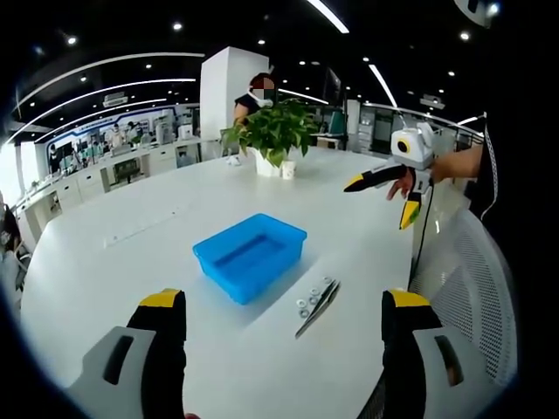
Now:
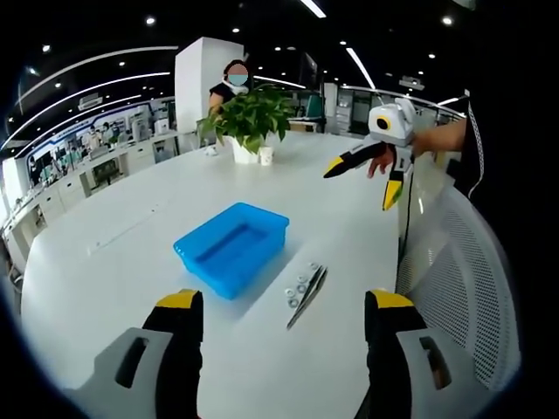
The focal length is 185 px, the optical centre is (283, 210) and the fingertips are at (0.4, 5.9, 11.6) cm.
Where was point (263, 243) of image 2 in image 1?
[280, 254]
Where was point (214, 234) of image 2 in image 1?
[233, 241]
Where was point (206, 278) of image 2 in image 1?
[222, 282]
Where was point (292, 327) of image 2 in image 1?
[301, 336]
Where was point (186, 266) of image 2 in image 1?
[203, 269]
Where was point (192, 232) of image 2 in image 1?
[212, 238]
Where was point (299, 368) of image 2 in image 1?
[303, 376]
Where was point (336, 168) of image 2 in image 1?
[356, 183]
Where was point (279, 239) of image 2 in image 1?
[295, 251]
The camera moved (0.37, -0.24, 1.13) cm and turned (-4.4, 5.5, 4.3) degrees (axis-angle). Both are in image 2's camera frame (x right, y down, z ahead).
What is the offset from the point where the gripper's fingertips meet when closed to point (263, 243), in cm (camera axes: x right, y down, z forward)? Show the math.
In image 1: (280, 254)
Lens distortion: small
Corrected for the turn = (280, 254) rotated by (4.4, -5.5, -4.3) degrees = (265, 240)
Parallax in y = 240 − 243 = -3 px, too small to triangulate
Estimated depth ≈ 26.6 cm
Right of the camera = (x − centre x) × depth ÷ focal length = (263 − 283) × 26.6 ÷ 185 = -2.9 cm
Down from the camera = (y − centre y) × depth ÷ focal length = (243 − 210) × 26.6 ÷ 185 = 4.7 cm
From the fingertips = (right, down, depth) − fingertips = (-2.9, 4.7, 26.6) − (0.4, 5.9, 11.6) = (-3.3, -1.2, 15.0) cm
Would the fingertips close on that exact spot? no
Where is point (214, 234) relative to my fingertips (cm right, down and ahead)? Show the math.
In image 1: (233, 241)
Lens distortion: small
Corrected for the turn = (233, 241) rotated by (4.4, -5.5, -4.3) degrees = (216, 232)
Parallax in x = 216 − 214 = 2 px, too small to triangulate
Estimated depth ≈ 32.1 cm
Right of the camera ≈ -12.6 cm
Down from the camera ≈ 4.4 cm
From the fingertips = (right, down, depth) − fingertips = (-12.6, 4.4, 32.1) − (0.4, 5.9, 11.6) = (-13.0, -1.5, 20.5) cm
Would the fingertips close on that exact spot? no
